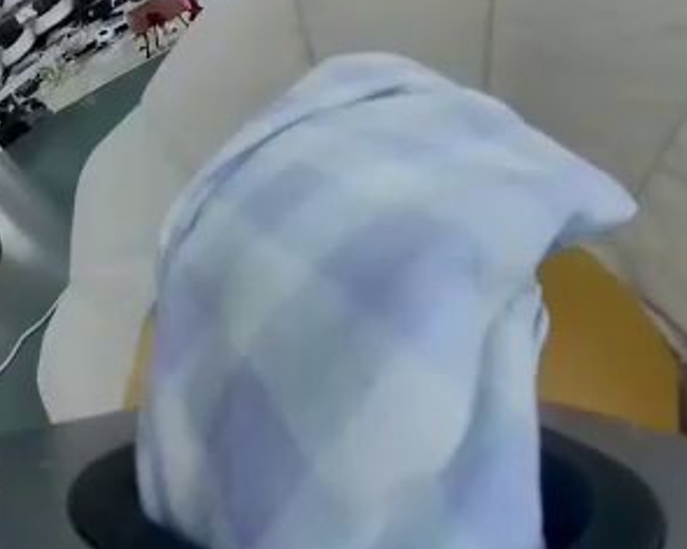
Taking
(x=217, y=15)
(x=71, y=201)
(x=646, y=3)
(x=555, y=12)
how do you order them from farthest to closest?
(x=71, y=201) > (x=217, y=15) > (x=555, y=12) > (x=646, y=3)

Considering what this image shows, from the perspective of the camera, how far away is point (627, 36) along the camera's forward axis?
15.7 cm

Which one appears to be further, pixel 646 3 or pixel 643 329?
pixel 643 329

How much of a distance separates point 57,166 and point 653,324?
174.7 cm

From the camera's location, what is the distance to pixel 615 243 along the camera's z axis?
0.735 feet

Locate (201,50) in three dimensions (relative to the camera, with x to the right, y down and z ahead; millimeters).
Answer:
(-161, -242, 325)

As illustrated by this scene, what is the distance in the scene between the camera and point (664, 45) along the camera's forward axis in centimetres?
14.1

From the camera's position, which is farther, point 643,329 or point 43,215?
point 43,215

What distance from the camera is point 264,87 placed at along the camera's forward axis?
0.324m

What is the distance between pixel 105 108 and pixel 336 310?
6.241ft

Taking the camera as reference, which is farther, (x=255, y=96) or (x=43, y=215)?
(x=43, y=215)

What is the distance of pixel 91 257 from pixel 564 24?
48.6cm

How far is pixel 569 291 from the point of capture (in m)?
0.240

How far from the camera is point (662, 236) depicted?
0.616 ft

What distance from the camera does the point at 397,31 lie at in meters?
0.271

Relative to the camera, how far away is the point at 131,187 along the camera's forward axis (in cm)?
33.1

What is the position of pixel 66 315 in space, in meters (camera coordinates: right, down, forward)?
(-0.290, 0.051, 0.324)

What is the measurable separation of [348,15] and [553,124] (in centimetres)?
22.0

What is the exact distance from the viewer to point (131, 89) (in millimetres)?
1426

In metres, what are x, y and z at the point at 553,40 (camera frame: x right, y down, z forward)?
(0.157, -0.170, 0.200)

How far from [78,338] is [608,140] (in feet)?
1.585

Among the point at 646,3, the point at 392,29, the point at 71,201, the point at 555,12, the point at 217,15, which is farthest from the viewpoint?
the point at 71,201

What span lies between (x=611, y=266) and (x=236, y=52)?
1.337ft
